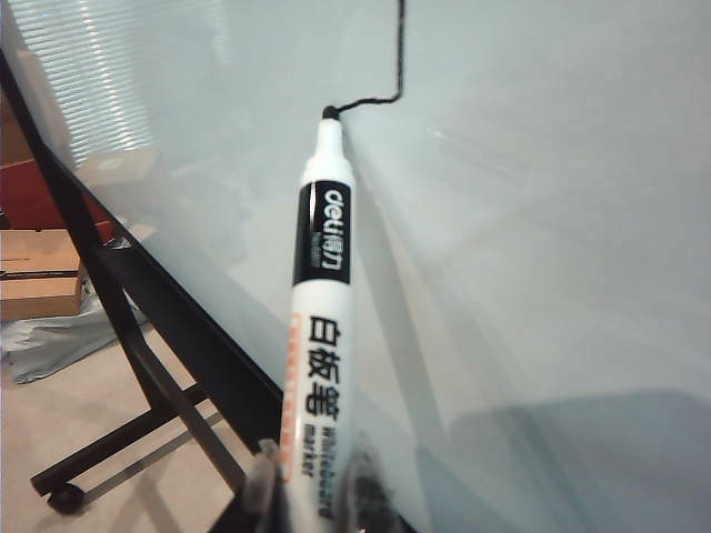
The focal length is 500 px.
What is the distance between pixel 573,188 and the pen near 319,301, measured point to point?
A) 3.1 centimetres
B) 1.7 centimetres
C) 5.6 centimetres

C) 5.6 centimetres

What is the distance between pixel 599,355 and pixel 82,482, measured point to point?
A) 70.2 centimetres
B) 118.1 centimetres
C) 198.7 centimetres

B) 118.1 centimetres

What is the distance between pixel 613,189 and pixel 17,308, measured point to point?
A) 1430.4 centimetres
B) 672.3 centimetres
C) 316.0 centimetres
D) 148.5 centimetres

D) 148.5 centimetres

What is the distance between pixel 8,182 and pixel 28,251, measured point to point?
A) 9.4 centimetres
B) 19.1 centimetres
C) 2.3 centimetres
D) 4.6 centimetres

B) 19.1 centimetres

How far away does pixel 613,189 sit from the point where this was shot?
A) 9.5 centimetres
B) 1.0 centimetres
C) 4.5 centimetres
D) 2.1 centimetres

A) 9.5 centimetres

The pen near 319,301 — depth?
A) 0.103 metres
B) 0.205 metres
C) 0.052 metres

A) 0.103 metres

